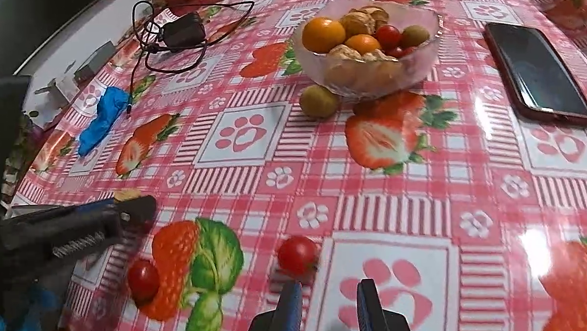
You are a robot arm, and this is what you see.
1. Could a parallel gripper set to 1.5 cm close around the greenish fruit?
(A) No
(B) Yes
(A) No
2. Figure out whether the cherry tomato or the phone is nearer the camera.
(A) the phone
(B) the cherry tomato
(B) the cherry tomato
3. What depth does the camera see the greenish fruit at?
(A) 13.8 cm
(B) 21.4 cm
(B) 21.4 cm
